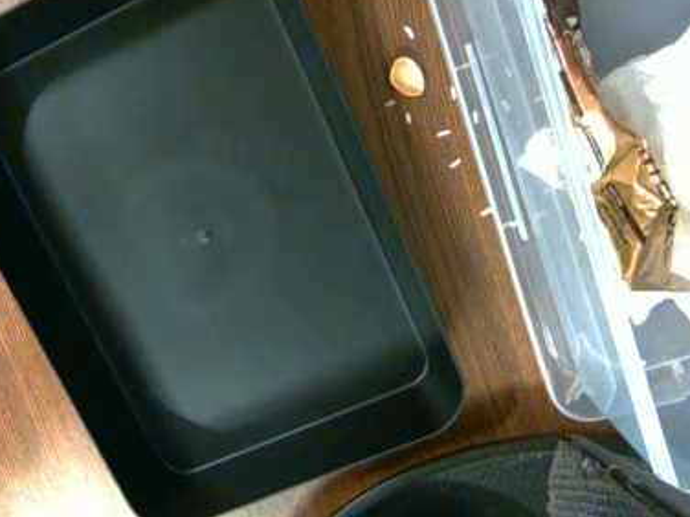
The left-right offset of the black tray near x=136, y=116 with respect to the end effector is 2.7 in to the left.
